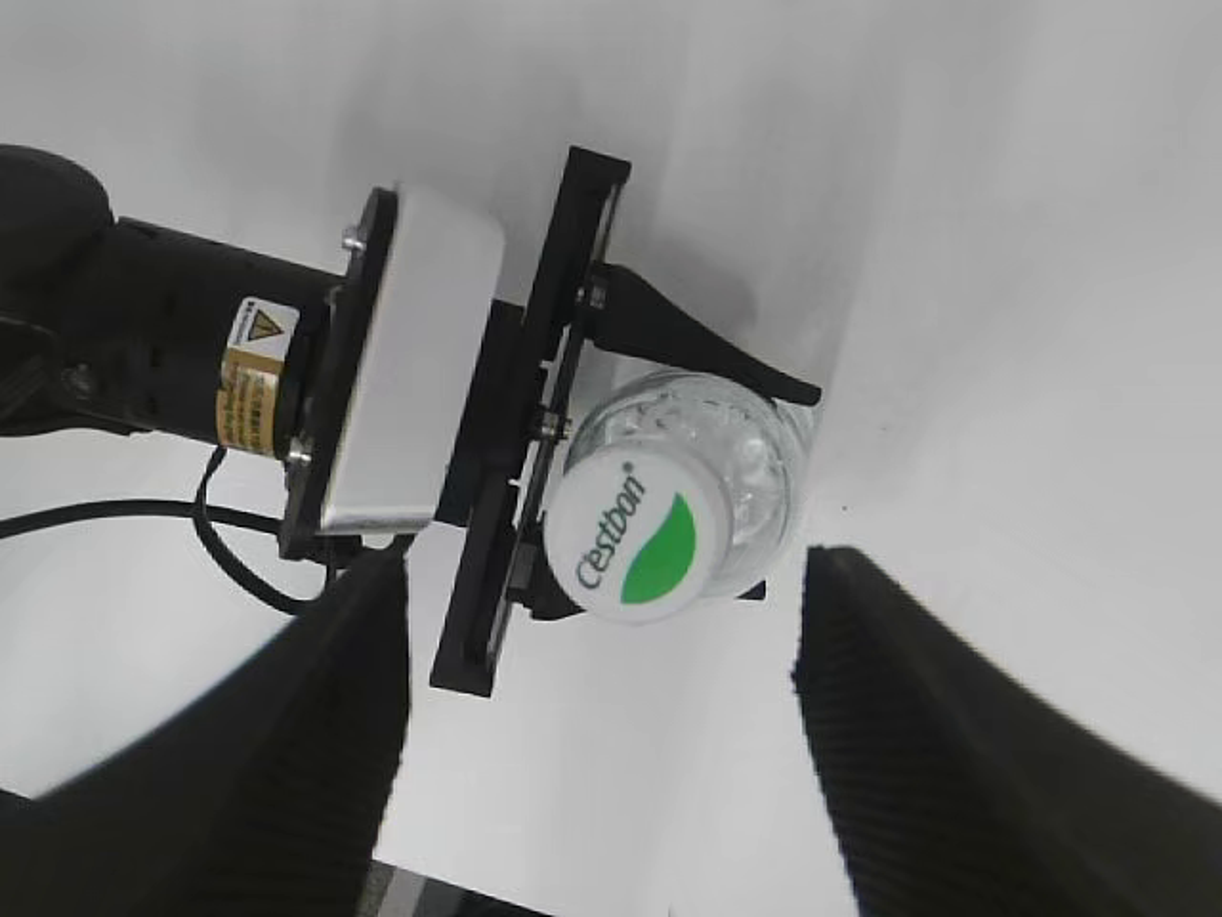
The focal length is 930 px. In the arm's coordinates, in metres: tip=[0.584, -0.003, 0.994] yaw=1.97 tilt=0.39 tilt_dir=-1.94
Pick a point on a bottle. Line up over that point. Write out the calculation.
Bottle: at (676, 505)
Where the gripper would land: (664, 543)
Gap right in the picture ≈ 0.001 m
Gap up in the picture ≈ 0.006 m
Picture right, in the arm's axes = (cos(yaw), sin(yaw)) = (cos(1.97), sin(1.97)) = (-0.389, 0.921)
Picture up, in the arm's axes = (-sin(yaw), cos(yaw)) = (-0.921, -0.389)
Move = gap right × picture right + gap up × picture up = 0.001 × (-0.389, 0.921) + 0.006 × (-0.921, -0.389) = (-0.006, -0.001) m
Target = tip + move = (0.584, -0.003) + (-0.006, -0.001) = (0.578, -0.004) m
Length of the move = √((-0.006)² + (-0.001)²) = 0.006 m
Lined up to begin with (within 0.02 m)? 0.006 < 0.02, so yes
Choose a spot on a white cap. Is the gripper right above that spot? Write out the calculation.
White cap: at (638, 524)
Where the gripper would land: (664, 543)
Gap right in the picture ≈ -0.006 m
Gap up in the picture ≈ 0.002 m
Picture right, in the arm's axes = (cos(yaw), sin(yaw)) = (cos(1.97), sin(1.97)) = (-0.389, 0.921)
Picture up, in the arm's axes = (-sin(yaw), cos(yaw)) = (-0.921, -0.389)
Move = gap right × picture right + gap up × picture up = -0.006 × (-0.389, 0.921) + 0.002 × (-0.921, -0.389) = (0.000, -0.006) m
Target = tip + move = (0.584, -0.003) + (0.000, -0.006) = (0.584, -0.009) m
Length of the move = √(0.000² + (-0.006)²) = 0.006 m
Lined up (within 0.02 m)? 0.006 < 0.02, so yes
